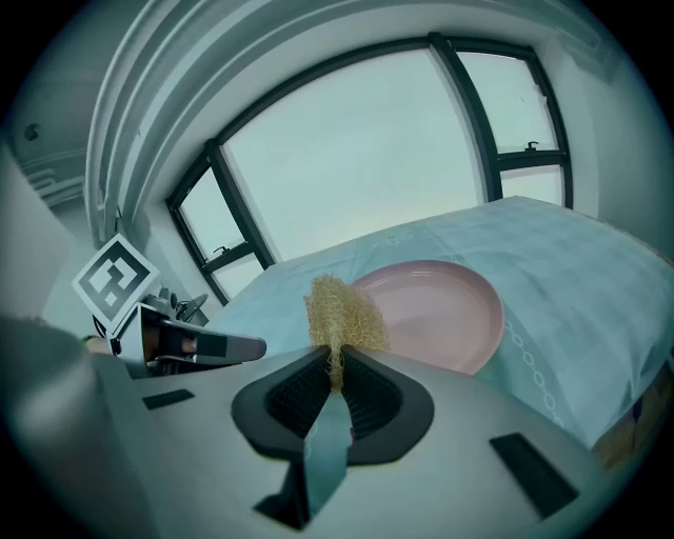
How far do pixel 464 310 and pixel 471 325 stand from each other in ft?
0.103

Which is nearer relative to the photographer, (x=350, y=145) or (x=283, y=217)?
(x=350, y=145)

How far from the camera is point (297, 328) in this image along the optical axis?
30.6 cm

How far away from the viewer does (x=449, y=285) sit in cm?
23.7

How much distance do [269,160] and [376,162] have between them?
0.705 meters

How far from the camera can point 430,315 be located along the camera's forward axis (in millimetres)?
215

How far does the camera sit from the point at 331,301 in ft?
0.378

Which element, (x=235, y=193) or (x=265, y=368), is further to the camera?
(x=235, y=193)

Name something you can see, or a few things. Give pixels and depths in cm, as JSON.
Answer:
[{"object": "yellow loofah sponge", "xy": [342, 314], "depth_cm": 11.2}]

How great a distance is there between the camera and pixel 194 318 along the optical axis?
1.348 meters

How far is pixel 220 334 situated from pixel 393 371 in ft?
0.472

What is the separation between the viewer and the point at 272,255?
1272 mm

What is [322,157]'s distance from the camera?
2.791 feet

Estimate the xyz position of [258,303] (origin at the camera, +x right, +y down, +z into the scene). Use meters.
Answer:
(-0.263, 0.119, 0.497)

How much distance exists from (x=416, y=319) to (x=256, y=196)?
49.73 inches

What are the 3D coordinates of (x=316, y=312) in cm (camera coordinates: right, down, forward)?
(-1.6, 3.4, 11.9)

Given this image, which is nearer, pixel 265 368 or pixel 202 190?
pixel 265 368

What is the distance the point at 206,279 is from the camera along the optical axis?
149.7cm
